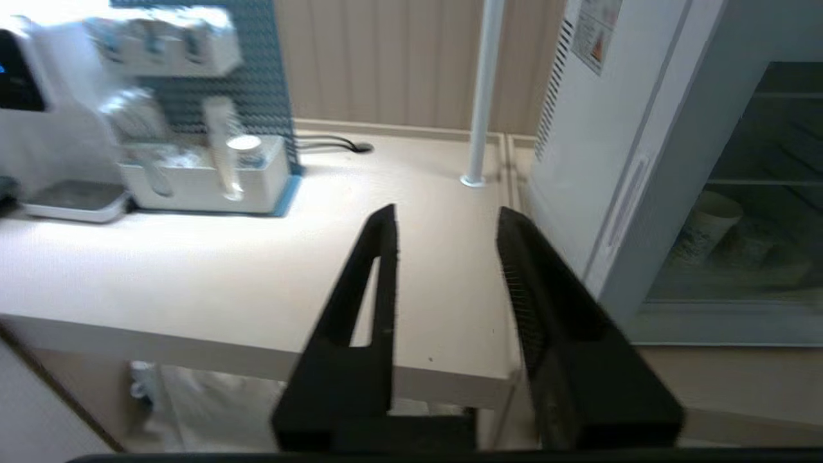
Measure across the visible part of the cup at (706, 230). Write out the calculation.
Real size ≈ 11.3 cm
Opposite edges: (688, 265), (725, 196)
Size in pixels = √((725 − 688)² + (265 − 196)²) = 78 px
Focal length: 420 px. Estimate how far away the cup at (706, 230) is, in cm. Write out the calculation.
Distance = focal length × real size ÷ size in pixels = 420 × 11.3 ÷ 78 = 60.8 cm
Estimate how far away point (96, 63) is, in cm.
75.1
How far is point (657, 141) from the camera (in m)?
0.399
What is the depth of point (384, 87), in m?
1.013
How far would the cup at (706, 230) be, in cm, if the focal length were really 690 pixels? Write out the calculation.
Distance = focal length × real size ÷ size in pixels = 690 × 11.3 ÷ 78 = 100.0 cm
